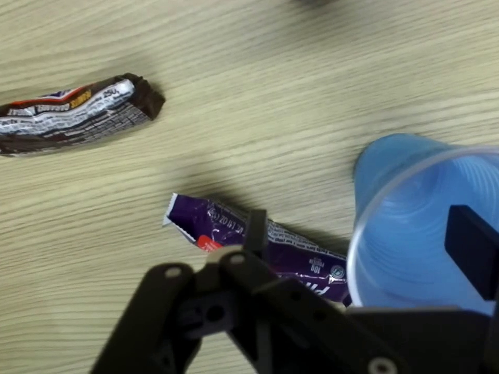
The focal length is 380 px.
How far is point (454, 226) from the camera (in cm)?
15.5
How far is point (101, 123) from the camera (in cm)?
23.0
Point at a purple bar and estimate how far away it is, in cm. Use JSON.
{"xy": [300, 260], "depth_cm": 24.8}
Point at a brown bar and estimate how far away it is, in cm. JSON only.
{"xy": [64, 117], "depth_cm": 23.1}
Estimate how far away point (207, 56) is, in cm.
24.0
